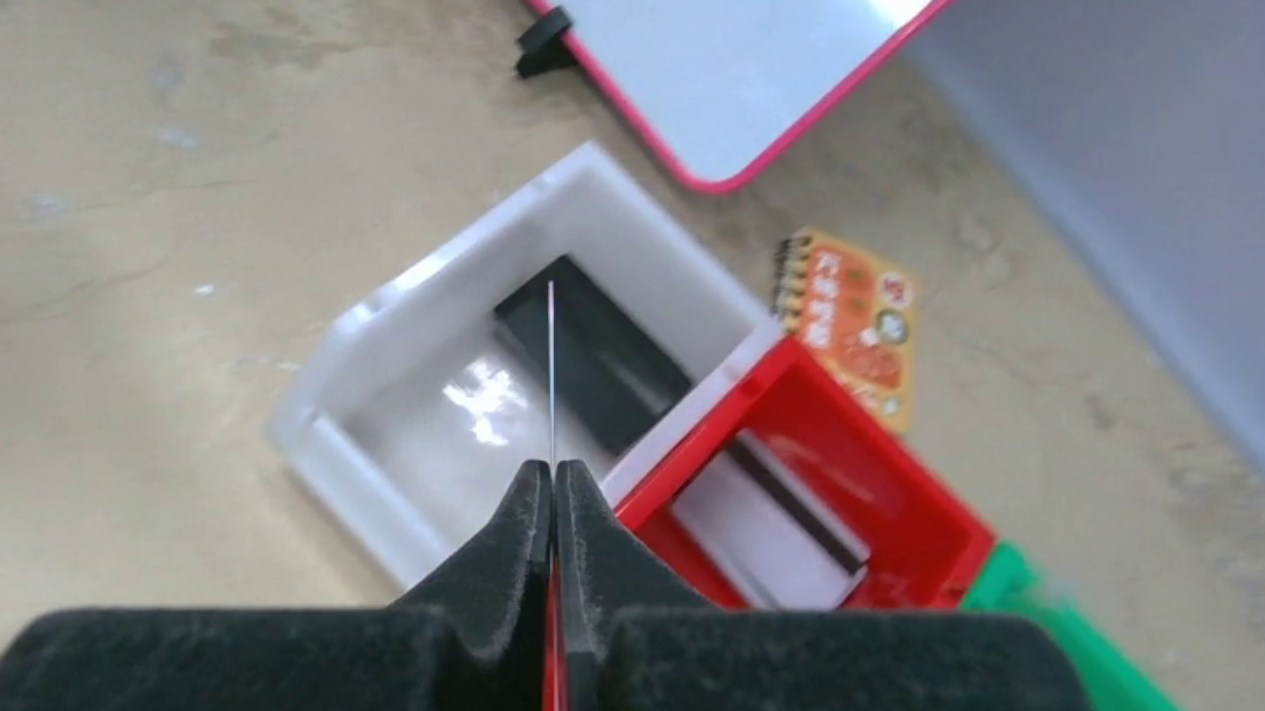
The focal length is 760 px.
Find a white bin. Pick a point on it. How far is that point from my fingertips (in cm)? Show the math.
Where the fingertips would meet: pixel (552, 474), depth ≈ 15.0 cm
White bin: pixel (409, 422), depth ≈ 35.2 cm
Ahead = object depth - fingertip depth = 35.2 - 15.0 = 20.2 cm
Right of the fingertips ≈ -6.9 cm
Down from the fingertips ≈ -0.3 cm
Distance = √(ahead² + right² + down²) = √(20.2² + (-6.9)² + (-0.3)²) = 21.3 cm
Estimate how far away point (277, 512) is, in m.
0.325
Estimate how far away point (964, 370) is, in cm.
43.4
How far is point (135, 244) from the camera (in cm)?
35.3
